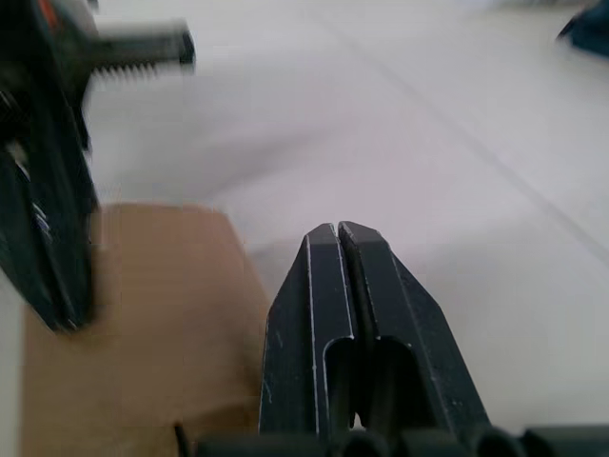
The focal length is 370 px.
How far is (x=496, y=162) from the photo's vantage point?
238mm

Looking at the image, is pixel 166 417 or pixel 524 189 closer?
pixel 166 417

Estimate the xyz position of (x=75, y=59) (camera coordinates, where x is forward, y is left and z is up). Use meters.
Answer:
(0.121, 0.076, 0.055)

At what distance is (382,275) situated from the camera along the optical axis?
0.07 meters

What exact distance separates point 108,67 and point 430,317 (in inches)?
5.17

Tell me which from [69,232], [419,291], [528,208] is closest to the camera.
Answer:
[419,291]

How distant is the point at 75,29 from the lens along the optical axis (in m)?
0.12

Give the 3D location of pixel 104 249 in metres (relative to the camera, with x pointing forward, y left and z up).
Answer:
(0.103, 0.056, -0.007)

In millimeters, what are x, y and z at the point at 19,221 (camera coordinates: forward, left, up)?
(95, 74, 1)

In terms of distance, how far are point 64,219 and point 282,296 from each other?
0.07 meters

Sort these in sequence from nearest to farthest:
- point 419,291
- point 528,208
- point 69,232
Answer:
point 419,291
point 69,232
point 528,208

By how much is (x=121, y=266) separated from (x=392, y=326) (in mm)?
77

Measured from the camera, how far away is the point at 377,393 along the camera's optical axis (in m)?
0.06

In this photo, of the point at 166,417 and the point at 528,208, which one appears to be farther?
the point at 528,208

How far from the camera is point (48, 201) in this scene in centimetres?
10.2

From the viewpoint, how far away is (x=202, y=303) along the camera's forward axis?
0.10 meters

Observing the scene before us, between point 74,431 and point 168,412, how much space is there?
1.9 centimetres

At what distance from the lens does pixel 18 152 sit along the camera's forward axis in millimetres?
105

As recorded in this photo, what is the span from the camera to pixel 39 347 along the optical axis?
0.291ft

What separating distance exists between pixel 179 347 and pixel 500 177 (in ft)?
0.70

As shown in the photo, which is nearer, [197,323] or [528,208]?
[197,323]

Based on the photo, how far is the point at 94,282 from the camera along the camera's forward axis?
3.89 inches

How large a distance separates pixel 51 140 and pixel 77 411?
8.0 centimetres
